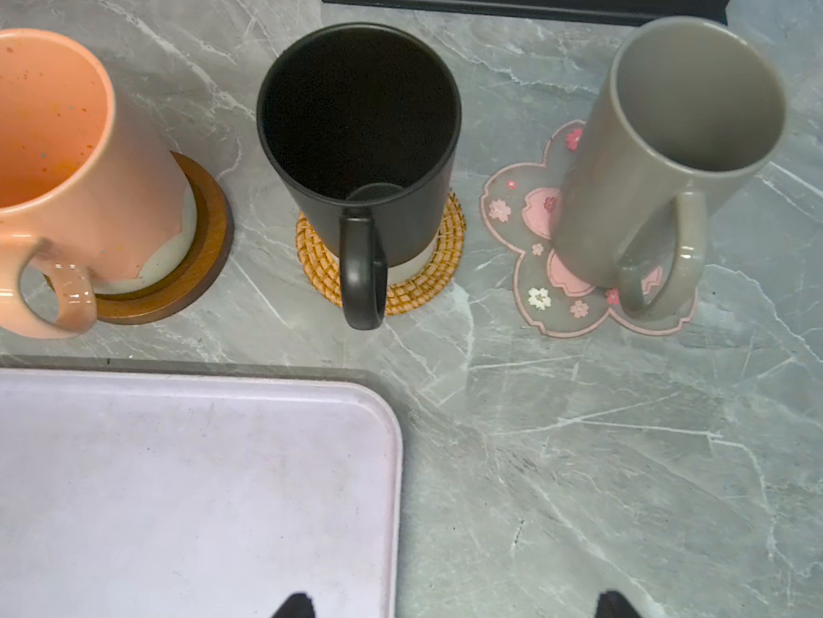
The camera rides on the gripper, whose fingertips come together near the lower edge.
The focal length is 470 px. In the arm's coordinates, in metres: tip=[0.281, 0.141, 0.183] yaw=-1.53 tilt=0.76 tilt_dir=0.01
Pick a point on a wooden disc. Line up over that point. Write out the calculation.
Wooden disc: at (204, 232)
Going straight down, the gripper lands at: (441, 543)
Offset right in the image ≈ -0.146 m
Offset up in the image ≈ 0.169 m
Image right, in the arm's axes = (cos(yaw), sin(yaw)) = (cos(-1.53), sin(-1.53)) = (0.041, -0.999)
Image up, in the arm's axes = (-sin(yaw), cos(yaw)) = (0.999, 0.041)
Move = offset right · image right + offset up · image up = -0.146 · (0.041, -0.999) + 0.169 · (0.999, 0.041) = (0.163, 0.153) m
Goal = tip + move = (0.281, 0.141) + (0.163, 0.153) = (0.444, 0.294) m
Length of the move = √(0.163² + 0.153²) = 0.224 m
Lined up before moving (within 0.02 m)? 0.224 ≥ 0.02, so no
